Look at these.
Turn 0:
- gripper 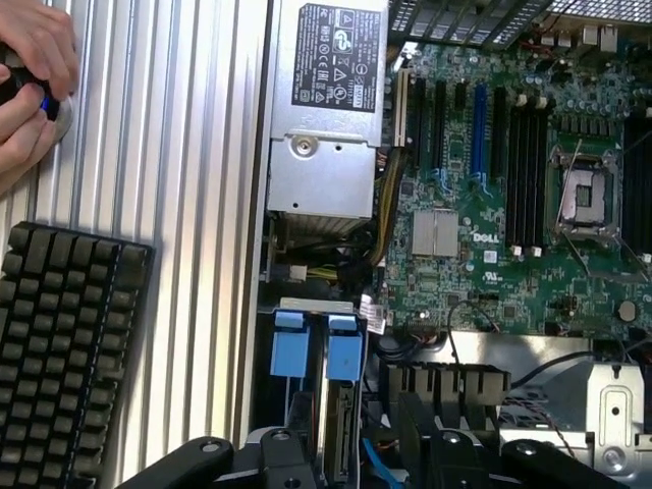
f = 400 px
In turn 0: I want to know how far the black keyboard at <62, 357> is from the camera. That's 0.344 meters.
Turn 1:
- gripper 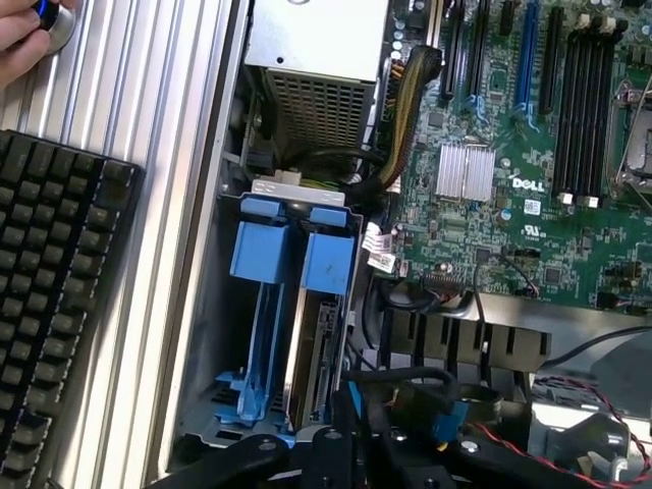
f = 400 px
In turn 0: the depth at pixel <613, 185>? It's roughly 0.400 meters from the lens.
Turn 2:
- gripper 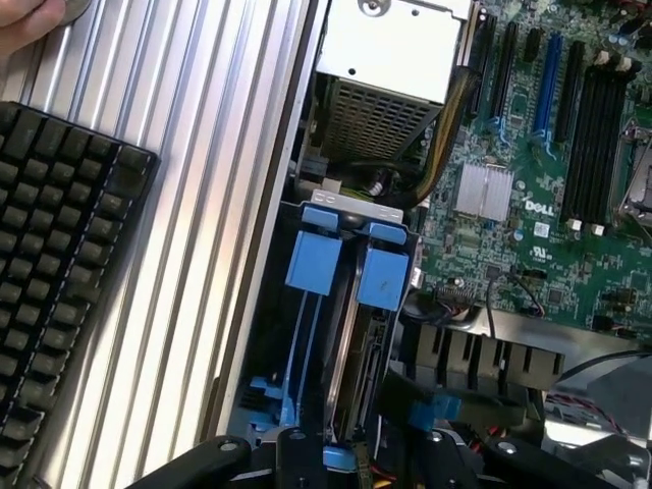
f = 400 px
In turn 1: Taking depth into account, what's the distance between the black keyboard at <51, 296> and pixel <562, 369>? Best guess: 0.409 meters.
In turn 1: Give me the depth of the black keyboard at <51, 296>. Looks like 0.312 meters.
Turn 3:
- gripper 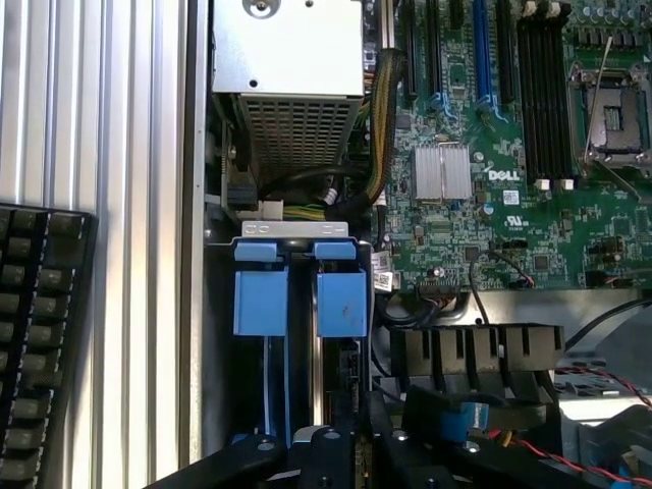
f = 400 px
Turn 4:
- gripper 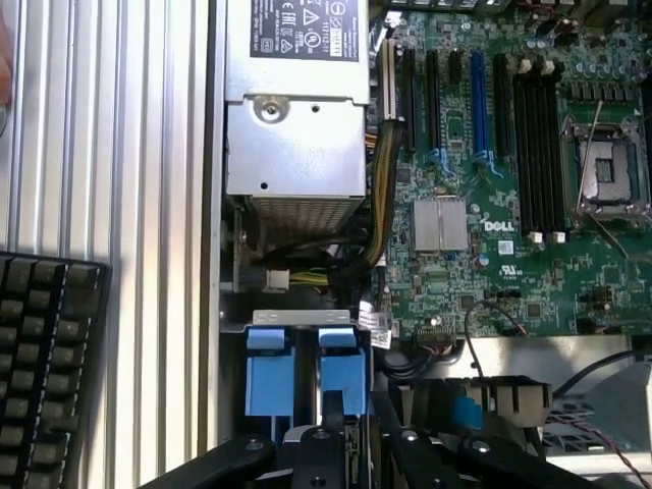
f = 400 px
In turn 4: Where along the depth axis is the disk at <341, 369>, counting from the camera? 0.180 meters from the camera.
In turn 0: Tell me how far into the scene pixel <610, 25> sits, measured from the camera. Approximately 0.379 meters.
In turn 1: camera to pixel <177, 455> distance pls I'd say 0.170 meters.
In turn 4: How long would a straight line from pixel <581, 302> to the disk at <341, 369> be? The distance is about 0.259 meters.
